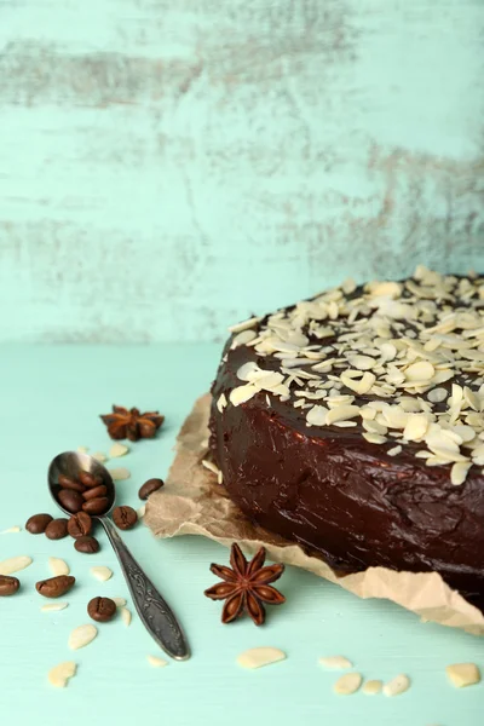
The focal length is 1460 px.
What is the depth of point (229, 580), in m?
0.51
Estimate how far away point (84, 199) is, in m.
0.73
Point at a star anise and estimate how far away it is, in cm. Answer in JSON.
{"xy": [246, 586], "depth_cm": 50.8}
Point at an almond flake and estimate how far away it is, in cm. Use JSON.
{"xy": [260, 657], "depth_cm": 48.2}
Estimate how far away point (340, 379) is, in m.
0.55
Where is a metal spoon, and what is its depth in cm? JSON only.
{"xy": [128, 563], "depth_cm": 52.8}
